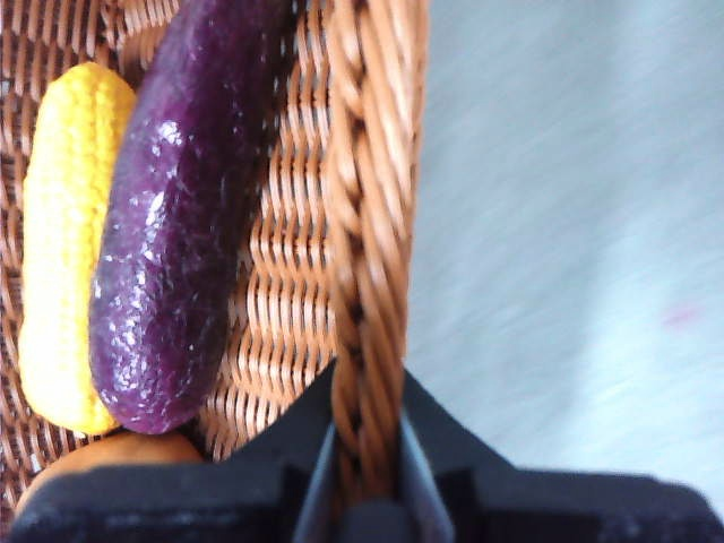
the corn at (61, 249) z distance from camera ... 18.9 cm
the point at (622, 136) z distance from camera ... 22.5 cm
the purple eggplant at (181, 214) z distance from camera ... 15.9 cm
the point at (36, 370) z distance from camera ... 19.4 cm
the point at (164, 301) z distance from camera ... 16.4 cm
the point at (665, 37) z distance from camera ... 21.8 cm
